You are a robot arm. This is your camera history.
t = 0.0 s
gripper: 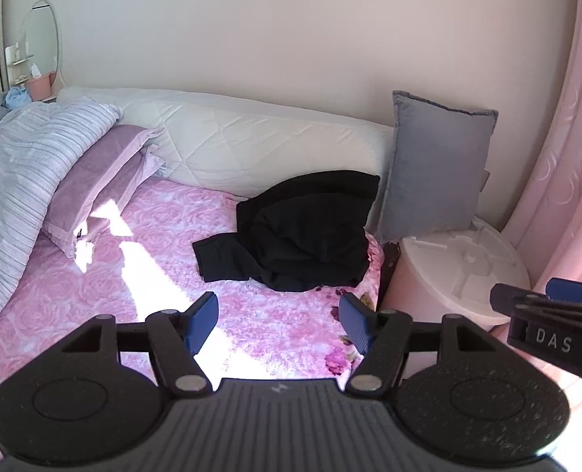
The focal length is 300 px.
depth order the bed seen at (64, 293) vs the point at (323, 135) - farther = the point at (323, 135)
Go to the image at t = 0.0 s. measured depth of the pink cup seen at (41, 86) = 100.3 cm
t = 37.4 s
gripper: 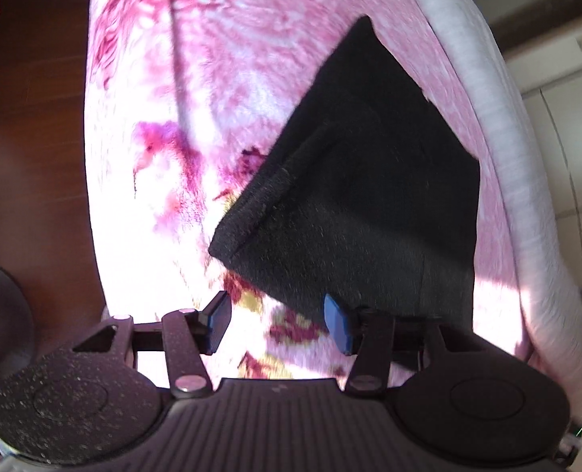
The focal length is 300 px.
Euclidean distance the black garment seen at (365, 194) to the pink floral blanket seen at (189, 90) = 18.5 cm
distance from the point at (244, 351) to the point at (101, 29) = 46.5 cm
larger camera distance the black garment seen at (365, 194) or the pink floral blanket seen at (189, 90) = the black garment
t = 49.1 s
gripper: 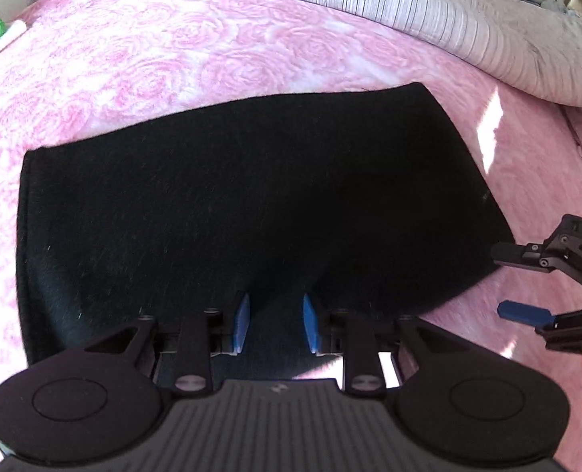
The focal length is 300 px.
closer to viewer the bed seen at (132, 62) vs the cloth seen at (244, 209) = the cloth
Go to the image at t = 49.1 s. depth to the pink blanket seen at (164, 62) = 30.7 cm
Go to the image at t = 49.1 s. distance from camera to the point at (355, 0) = 41.1 cm
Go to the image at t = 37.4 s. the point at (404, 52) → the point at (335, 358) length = 56.2 cm
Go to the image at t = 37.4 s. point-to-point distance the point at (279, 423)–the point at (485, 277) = 60.9 cm
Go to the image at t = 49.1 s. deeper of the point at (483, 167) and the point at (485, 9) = the point at (485, 9)
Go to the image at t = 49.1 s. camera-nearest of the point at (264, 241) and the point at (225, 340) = the point at (225, 340)
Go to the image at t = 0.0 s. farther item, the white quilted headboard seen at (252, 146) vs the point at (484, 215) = the point at (484, 215)
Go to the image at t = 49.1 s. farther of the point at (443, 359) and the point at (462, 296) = the point at (462, 296)
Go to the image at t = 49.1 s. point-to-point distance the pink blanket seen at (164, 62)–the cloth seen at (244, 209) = 26.0 cm
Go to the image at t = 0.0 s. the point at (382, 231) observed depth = 82.8 cm
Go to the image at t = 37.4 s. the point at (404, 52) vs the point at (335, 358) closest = the point at (335, 358)
